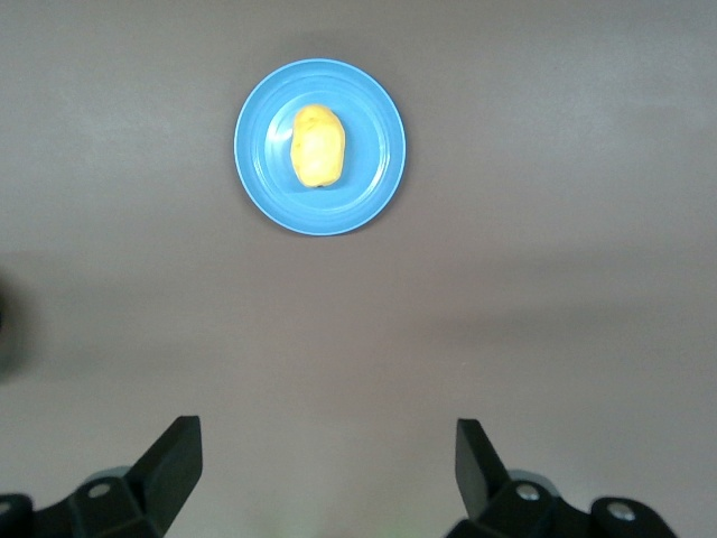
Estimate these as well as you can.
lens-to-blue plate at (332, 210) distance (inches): 20.9
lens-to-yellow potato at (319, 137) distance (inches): 18.5
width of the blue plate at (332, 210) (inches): 7.8
